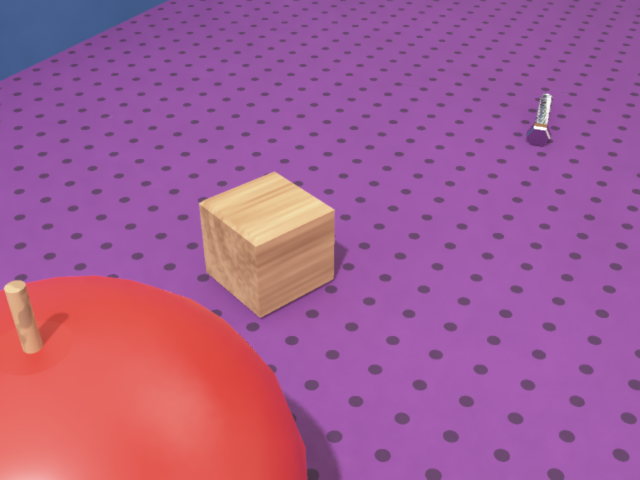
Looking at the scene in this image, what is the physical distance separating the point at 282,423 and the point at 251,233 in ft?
0.281

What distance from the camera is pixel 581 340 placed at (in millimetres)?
197

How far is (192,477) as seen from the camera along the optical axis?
93mm

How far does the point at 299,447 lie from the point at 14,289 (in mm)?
49

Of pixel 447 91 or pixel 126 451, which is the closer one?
pixel 126 451

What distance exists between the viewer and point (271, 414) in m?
0.109

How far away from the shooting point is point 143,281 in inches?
8.54

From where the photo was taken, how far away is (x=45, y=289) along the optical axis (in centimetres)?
11.1

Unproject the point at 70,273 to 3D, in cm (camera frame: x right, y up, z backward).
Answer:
(-7.3, -1.0, -22.0)

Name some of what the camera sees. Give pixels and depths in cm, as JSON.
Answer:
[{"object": "bolt", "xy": [541, 120], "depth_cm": 28.8}]

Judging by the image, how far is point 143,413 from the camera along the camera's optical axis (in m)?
0.094

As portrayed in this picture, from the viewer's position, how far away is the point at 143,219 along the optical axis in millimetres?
243

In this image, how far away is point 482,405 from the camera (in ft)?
0.586

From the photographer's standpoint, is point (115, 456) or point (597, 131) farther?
point (597, 131)

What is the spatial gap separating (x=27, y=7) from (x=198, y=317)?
27.4cm

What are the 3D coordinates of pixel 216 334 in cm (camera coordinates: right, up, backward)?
(-1.5, -1.4, -11.2)

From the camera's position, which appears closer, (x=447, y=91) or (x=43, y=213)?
(x=43, y=213)
